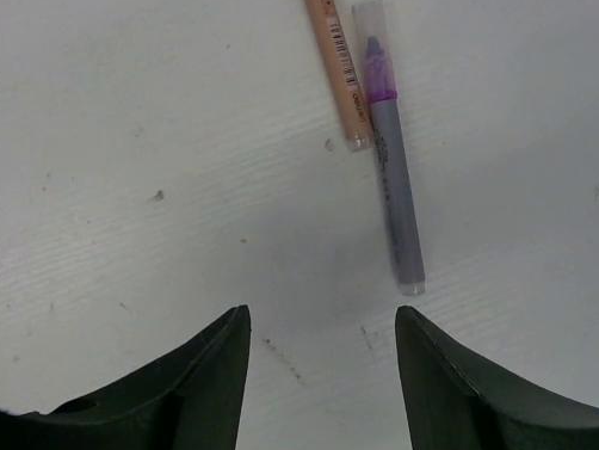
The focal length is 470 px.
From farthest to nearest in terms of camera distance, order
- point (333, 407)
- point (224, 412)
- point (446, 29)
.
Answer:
point (333, 407), point (446, 29), point (224, 412)

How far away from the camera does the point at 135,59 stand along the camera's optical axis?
197 millimetres

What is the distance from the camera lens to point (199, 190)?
201mm

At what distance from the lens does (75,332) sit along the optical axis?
21.1 centimetres

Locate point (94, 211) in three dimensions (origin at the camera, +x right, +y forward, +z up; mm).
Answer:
(-87, 205, 6)

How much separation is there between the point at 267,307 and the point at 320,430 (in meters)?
0.062

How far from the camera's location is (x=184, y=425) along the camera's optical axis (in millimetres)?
81

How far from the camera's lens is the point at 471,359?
9.8 cm

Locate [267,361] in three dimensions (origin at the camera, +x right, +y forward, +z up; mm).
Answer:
(-14, 208, -60)

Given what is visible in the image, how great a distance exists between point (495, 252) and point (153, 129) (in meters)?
0.154

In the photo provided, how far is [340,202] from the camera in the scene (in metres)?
0.199

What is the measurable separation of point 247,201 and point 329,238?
0.038 meters

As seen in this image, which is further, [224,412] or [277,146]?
[277,146]

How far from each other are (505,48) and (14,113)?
20.6 cm

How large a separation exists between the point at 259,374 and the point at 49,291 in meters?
0.099

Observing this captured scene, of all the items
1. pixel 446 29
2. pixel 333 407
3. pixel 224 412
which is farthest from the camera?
pixel 333 407

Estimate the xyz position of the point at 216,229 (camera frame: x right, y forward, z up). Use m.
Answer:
(-0.035, 0.203, -0.002)

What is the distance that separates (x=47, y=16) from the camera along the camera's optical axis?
0.197 m

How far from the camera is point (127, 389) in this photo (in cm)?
8.4

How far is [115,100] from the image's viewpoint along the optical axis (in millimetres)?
199

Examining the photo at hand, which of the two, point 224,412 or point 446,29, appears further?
point 446,29

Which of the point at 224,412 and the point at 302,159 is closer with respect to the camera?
the point at 224,412

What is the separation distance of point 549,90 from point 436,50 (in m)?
0.050
